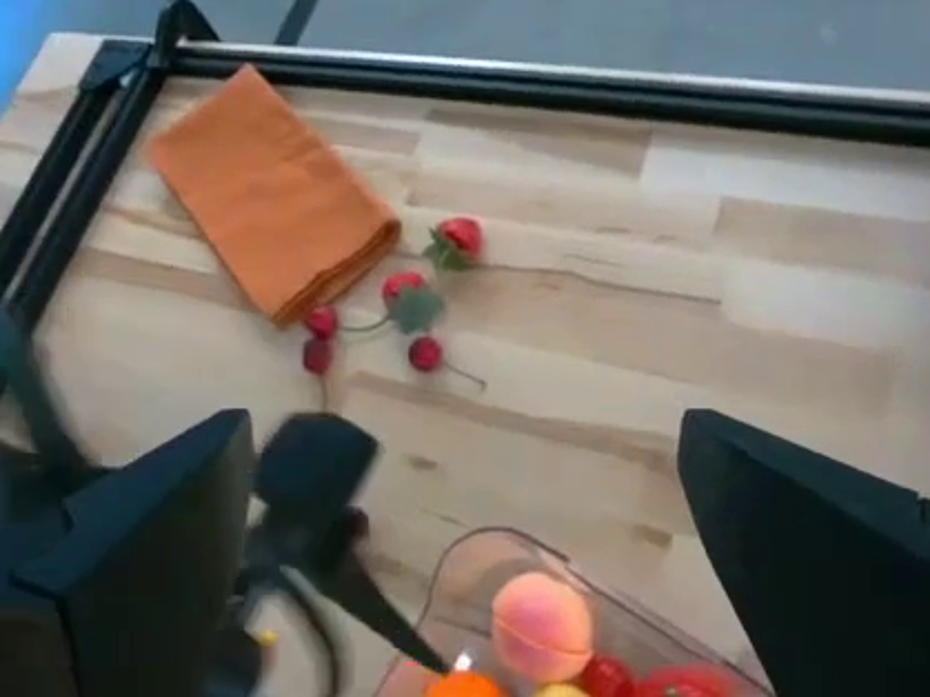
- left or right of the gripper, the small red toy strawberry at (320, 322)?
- Left.
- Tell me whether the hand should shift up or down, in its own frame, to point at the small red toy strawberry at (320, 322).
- Down.
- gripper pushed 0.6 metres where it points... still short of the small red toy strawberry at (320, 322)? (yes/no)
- No.
